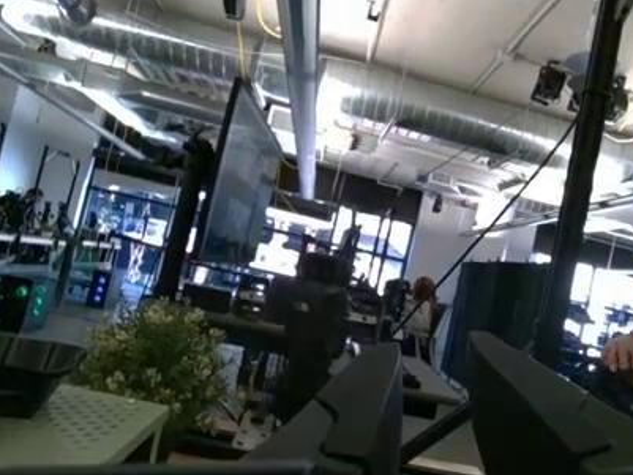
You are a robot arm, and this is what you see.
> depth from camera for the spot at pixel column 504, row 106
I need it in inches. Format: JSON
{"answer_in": 167.6}
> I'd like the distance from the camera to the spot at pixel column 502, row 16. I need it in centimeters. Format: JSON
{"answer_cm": 328.4}
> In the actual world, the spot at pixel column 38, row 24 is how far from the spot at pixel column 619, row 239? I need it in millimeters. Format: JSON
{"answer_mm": 5421}
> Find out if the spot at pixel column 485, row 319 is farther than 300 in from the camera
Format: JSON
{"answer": false}
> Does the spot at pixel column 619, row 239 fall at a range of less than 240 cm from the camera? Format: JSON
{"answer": false}
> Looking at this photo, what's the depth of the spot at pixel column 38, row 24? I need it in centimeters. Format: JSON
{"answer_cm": 412.0}
